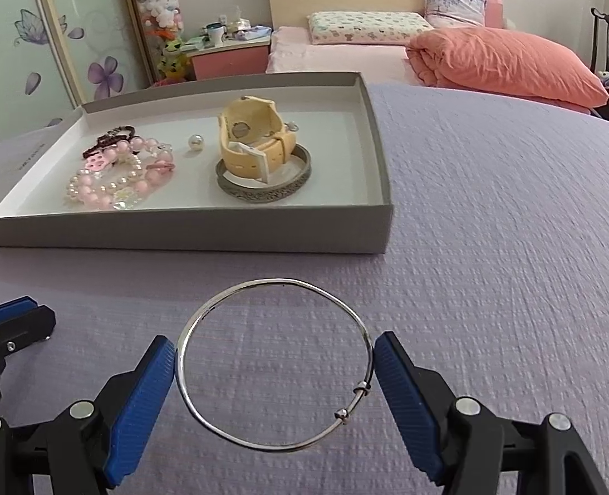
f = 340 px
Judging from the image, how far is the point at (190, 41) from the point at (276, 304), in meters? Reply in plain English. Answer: The point at (190, 41) and the point at (276, 304) are 2.108 m apart.
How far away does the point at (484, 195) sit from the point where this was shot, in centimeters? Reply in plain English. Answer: Relative to the camera, the point at (484, 195) sits at a depth of 21.8 cm.
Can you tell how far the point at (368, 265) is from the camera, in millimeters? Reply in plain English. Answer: The point at (368, 265) sits 182 mm from the camera.
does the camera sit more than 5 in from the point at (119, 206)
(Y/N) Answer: Y
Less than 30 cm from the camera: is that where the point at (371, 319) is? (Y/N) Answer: Y
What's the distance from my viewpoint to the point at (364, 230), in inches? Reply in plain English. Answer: In this image, the depth of the point at (364, 230) is roughly 6.7 in.
